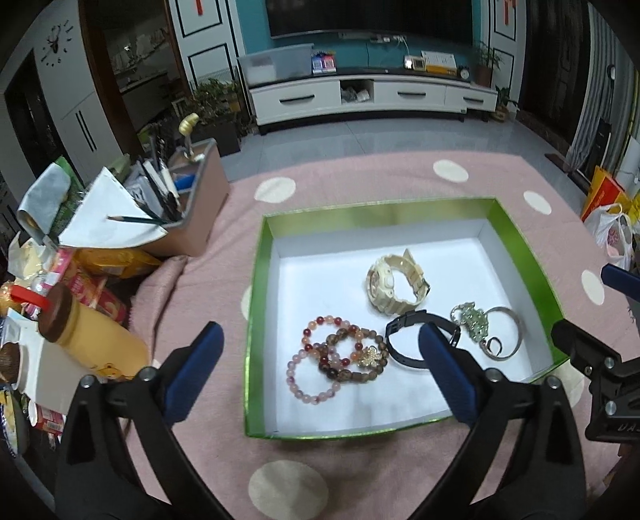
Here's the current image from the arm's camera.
Prompt: distance camera point (251, 80)
Use inches. Roughly is fine. Number only.
Response: 51

Prompt: distance camera point (413, 181)
Use inches. Roughly is fine. Number only.
Response: 15

Prompt: distance camera point (448, 287)
Use inches. Roughly is fine. Number only.
Response: 10

